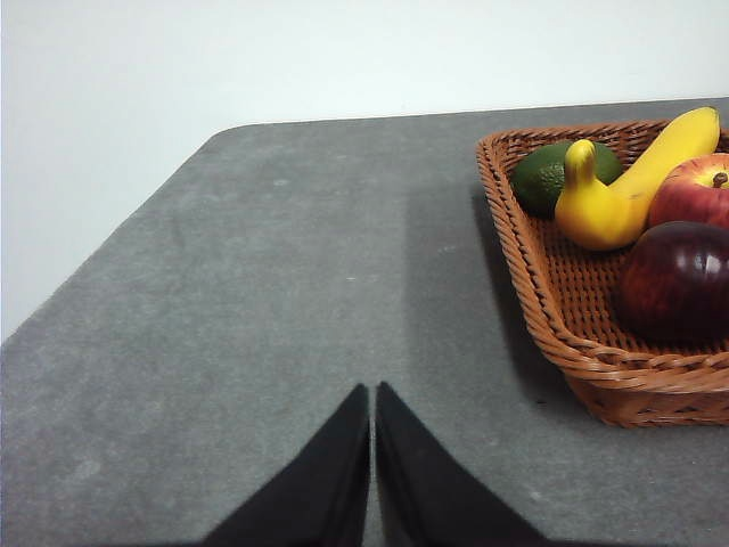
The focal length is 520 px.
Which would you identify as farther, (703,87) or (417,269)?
(703,87)

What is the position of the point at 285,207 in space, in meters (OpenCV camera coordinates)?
(-0.083, -0.063, 0.491)

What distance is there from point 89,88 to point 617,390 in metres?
0.764

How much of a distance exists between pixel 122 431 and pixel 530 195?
316 mm

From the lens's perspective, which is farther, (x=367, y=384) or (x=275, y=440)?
(x=367, y=384)

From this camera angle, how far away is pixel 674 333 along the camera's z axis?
266 millimetres

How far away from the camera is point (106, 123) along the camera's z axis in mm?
736

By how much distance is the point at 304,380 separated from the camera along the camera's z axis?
0.295 metres

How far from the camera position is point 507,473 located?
0.236 metres

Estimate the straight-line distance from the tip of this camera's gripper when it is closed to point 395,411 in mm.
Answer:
18

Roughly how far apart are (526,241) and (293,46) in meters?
0.510

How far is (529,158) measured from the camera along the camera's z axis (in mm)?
400

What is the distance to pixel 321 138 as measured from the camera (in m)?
0.670

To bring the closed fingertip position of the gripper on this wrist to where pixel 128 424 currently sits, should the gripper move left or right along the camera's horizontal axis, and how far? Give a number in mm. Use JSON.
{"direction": "left", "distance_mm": 132}

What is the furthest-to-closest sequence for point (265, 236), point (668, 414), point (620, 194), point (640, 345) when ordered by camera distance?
point (265, 236)
point (620, 194)
point (640, 345)
point (668, 414)

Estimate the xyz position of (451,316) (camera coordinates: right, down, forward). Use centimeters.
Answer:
(5.1, 2.7, 33.4)

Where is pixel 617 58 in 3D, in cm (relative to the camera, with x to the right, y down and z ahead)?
(31.0, -27.3, 65.9)

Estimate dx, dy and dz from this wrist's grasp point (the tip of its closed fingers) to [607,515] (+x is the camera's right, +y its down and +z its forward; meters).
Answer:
(0.096, 0.071, 0.092)

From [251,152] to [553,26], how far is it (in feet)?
1.329

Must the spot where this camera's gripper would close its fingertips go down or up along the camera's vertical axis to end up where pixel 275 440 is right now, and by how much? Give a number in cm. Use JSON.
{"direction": "down", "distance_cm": 5.4}

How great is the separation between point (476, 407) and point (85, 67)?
0.707m

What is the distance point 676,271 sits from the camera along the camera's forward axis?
0.830ft

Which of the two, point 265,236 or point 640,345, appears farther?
point 265,236

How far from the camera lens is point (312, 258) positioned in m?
0.408

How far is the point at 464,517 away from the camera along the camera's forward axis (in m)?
0.071

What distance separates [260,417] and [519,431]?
0.133 metres

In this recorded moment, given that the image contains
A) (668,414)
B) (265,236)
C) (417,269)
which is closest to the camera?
(668,414)
